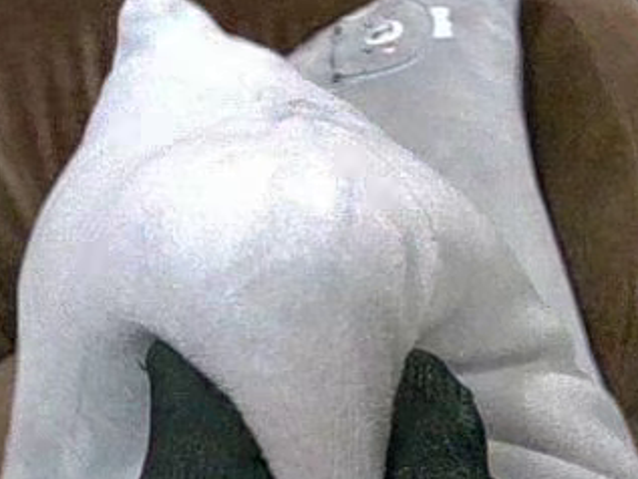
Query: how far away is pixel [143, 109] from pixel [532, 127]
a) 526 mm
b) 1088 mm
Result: a
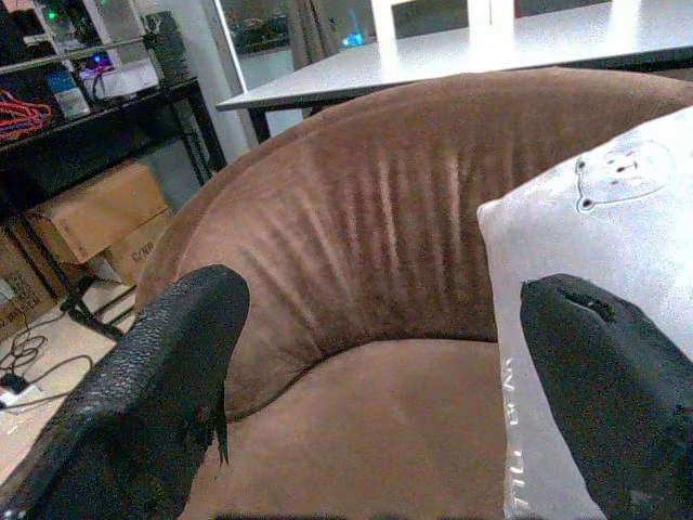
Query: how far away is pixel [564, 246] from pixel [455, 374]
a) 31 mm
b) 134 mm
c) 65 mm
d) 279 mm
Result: d
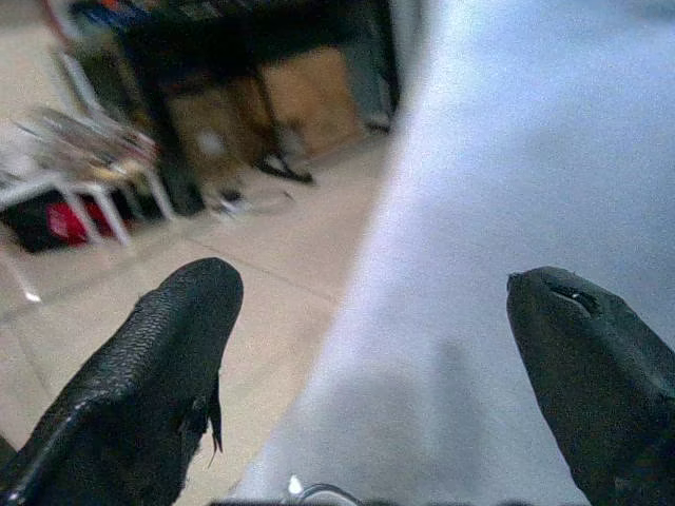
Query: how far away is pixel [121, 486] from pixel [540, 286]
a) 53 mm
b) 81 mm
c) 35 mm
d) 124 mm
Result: b
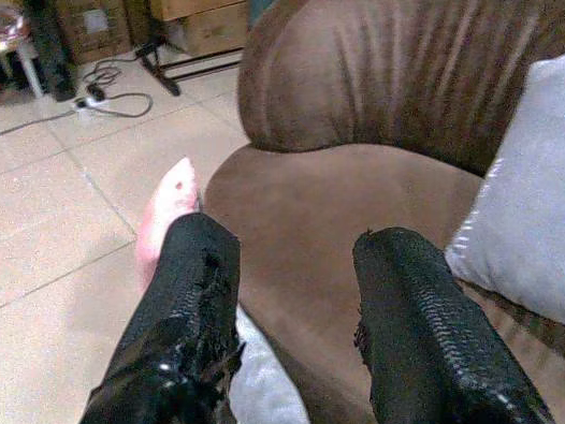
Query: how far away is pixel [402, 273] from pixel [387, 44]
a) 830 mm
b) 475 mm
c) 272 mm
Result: a
